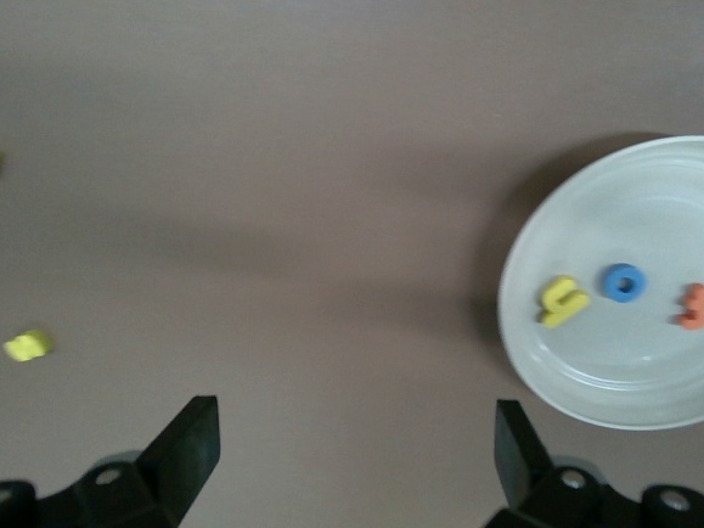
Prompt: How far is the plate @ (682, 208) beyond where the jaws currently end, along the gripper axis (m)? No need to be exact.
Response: Roughly 0.13m.

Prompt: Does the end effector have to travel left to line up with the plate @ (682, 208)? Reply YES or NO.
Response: NO.

